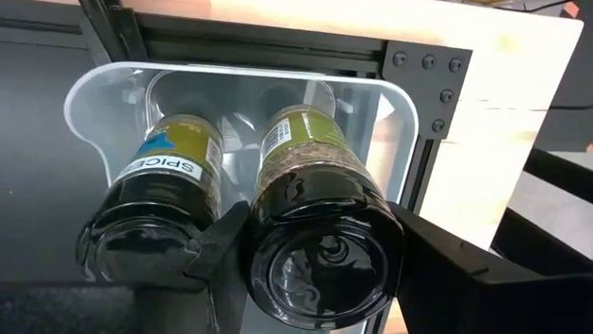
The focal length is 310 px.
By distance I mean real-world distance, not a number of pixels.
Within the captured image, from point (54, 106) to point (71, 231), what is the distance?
0.086 m

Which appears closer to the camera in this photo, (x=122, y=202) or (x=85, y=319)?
(x=85, y=319)

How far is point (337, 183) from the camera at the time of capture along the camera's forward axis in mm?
83

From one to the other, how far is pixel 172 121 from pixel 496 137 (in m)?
0.254

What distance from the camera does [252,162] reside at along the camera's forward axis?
19.2 cm

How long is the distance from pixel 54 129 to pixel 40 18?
6.3 cm

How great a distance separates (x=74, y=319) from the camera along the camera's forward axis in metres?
0.035

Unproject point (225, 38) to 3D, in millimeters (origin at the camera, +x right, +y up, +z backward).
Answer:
(-39, 70, -167)

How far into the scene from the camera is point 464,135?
0.251m

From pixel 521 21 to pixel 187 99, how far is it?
0.243 m

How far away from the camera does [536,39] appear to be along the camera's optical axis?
0.231m

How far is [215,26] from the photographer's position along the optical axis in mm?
162

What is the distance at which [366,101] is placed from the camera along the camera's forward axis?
0.636 feet

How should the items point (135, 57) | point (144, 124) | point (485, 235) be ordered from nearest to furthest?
point (135, 57)
point (144, 124)
point (485, 235)

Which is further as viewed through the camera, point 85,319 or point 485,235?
point 485,235

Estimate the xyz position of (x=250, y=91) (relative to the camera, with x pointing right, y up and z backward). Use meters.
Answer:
(-0.026, 0.043, -0.175)

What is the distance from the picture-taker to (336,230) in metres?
0.077

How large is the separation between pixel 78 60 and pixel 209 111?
0.248ft

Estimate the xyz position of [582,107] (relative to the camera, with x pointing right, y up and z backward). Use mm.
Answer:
(1250, 261, -1333)

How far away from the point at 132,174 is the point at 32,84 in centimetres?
11.3

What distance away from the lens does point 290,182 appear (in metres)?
0.087

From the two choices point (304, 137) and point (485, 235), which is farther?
point (485, 235)

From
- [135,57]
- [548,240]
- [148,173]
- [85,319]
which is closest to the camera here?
[85,319]
